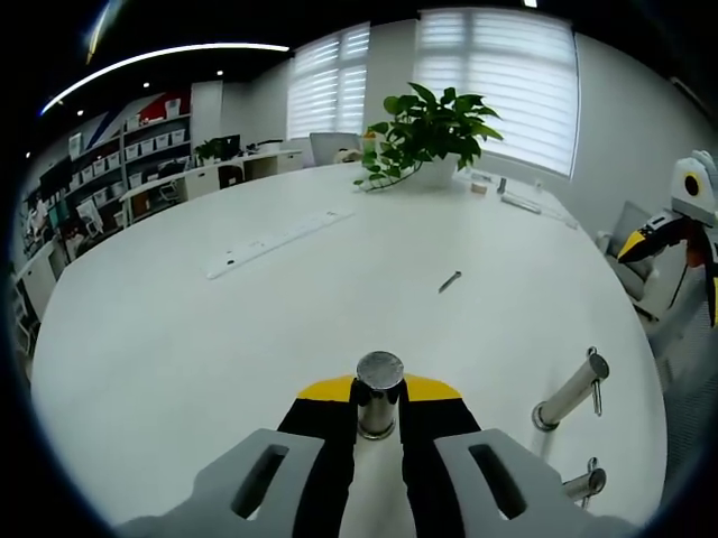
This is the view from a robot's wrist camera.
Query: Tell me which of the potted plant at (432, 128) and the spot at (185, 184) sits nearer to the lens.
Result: The potted plant at (432, 128)
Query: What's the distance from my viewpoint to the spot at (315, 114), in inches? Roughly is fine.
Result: 116 inches
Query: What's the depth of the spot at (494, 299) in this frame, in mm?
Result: 241 millimeters
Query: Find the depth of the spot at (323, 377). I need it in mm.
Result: 156 millimeters
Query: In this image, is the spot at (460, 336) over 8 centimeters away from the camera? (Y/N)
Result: Y
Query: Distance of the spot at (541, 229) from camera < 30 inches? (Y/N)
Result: Y
